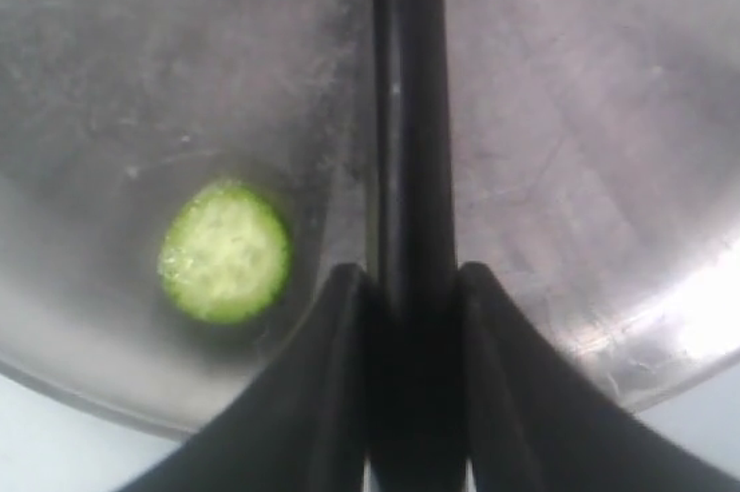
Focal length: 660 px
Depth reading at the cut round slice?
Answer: 13cm.
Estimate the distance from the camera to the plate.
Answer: 13cm.
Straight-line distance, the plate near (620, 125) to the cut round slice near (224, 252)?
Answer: 8cm.
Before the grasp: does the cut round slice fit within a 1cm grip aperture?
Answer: No.
